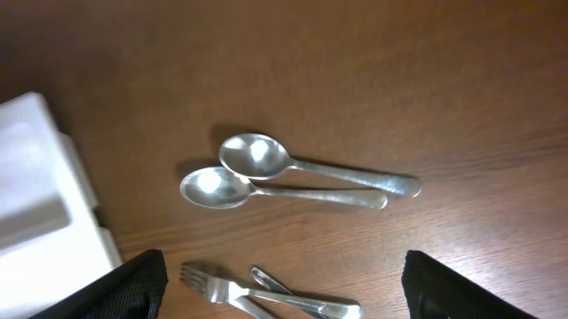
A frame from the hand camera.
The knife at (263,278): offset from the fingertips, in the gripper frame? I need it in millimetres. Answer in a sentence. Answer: The hand-frame displacement from the fingertips to the knife at (263,278) is 20 millimetres to the left, 163 millimetres down and 144 millimetres forward.
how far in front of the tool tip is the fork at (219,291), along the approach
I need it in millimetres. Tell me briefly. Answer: 141 millimetres or so.
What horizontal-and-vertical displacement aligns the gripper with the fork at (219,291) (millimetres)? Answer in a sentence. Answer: 65 millimetres to the left and 177 millimetres down should do it.
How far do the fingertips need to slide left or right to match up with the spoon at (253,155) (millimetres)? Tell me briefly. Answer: 28 millimetres to the left, more or less.
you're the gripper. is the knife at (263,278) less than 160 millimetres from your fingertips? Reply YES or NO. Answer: NO
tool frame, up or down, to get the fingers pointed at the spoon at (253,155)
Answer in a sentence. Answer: In the end effector's frame, pointing straight at the spoon at (253,155) requires the gripper to move down.
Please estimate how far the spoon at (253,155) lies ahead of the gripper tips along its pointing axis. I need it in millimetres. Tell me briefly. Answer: Roughly 178 millimetres ahead of the tips.
